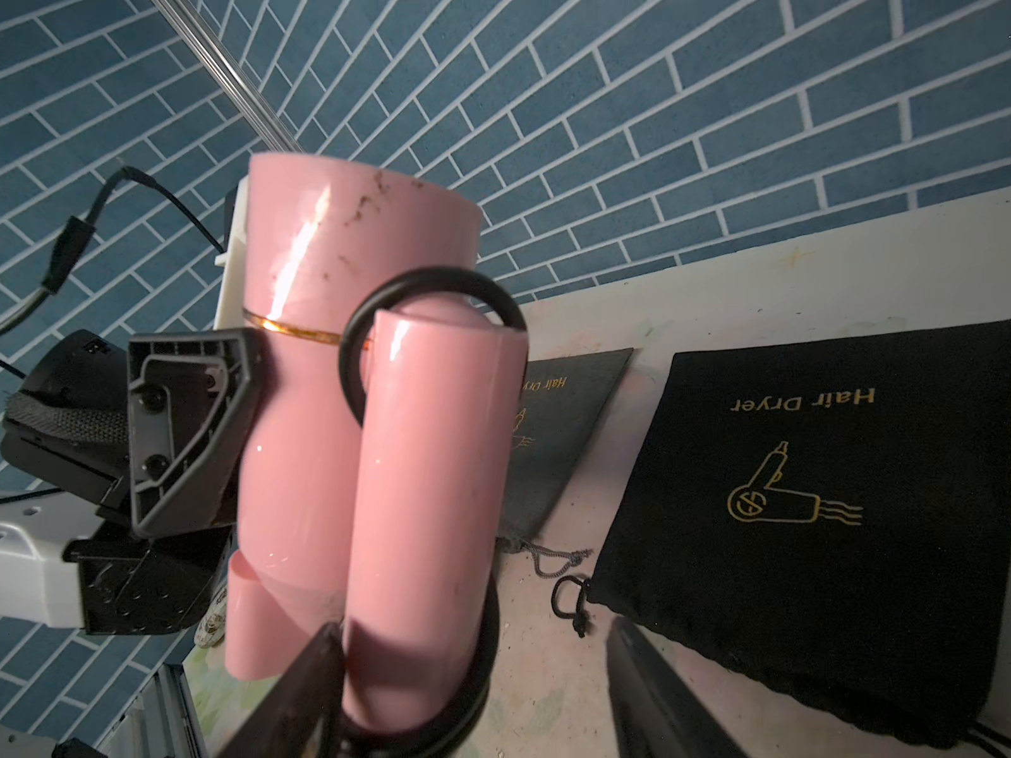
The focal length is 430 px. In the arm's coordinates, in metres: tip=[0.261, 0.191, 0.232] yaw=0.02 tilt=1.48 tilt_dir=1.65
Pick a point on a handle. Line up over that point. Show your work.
Handle: at (424, 492)
Where the gripper would land: (468, 635)
Error right in the image: about 0.012 m (measured parallel to the ground, though from here the point appears left of the landing spot)
Error up in the image: about 0.008 m
Image right, in the arm's axes = (cos(yaw), sin(yaw)) = (cos(0.02), sin(0.02)) = (1.000, 0.020)
Image up, in the arm's axes = (-sin(yaw), cos(yaw)) = (-0.020, 1.000)
Move = error right * image right + error up * image up = 0.012 * (1.000, 0.020) + 0.008 * (-0.020, 1.000) = (0.012, 0.008) m
Target = tip + move = (0.261, 0.191) + (0.012, 0.008) = (0.273, 0.199) m
Distance to move = sqrt(0.012^2 + 0.008^2) = 0.014 m
Lined up to begin with (within 0.02 m)? 0.014 < 0.02, so yes
